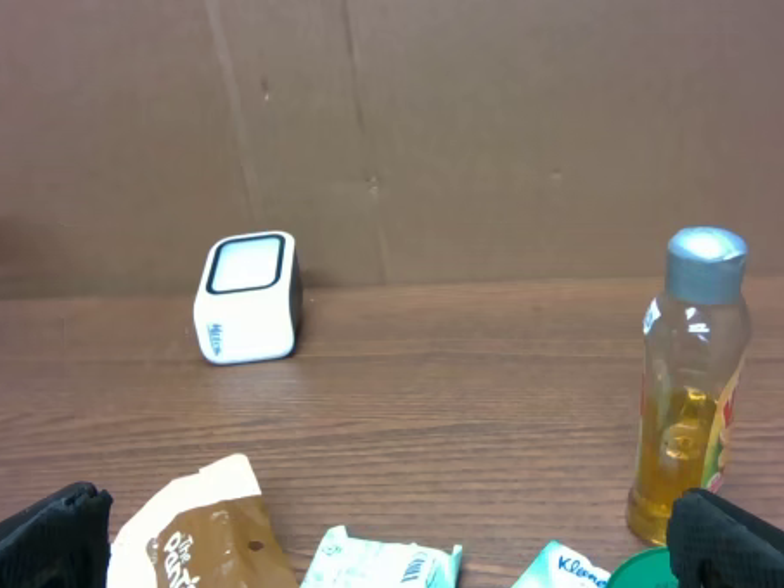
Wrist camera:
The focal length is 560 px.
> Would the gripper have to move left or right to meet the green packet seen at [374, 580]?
left
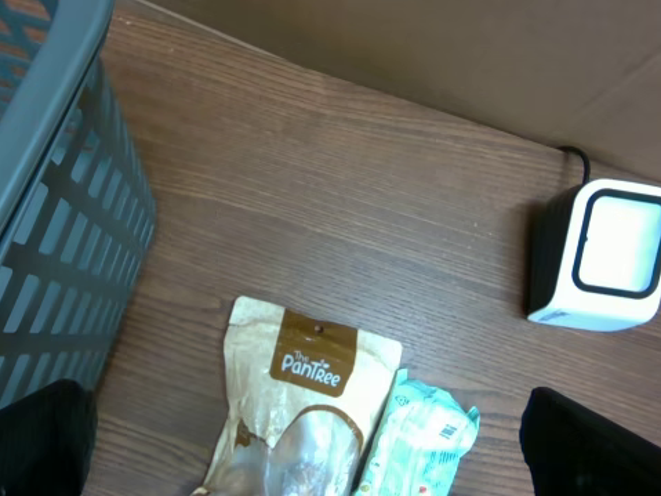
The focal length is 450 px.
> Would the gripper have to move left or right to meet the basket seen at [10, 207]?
left
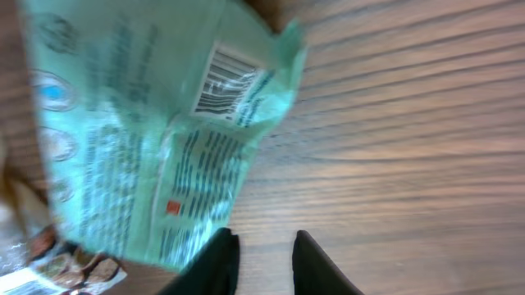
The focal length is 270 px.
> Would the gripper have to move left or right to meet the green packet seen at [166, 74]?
left
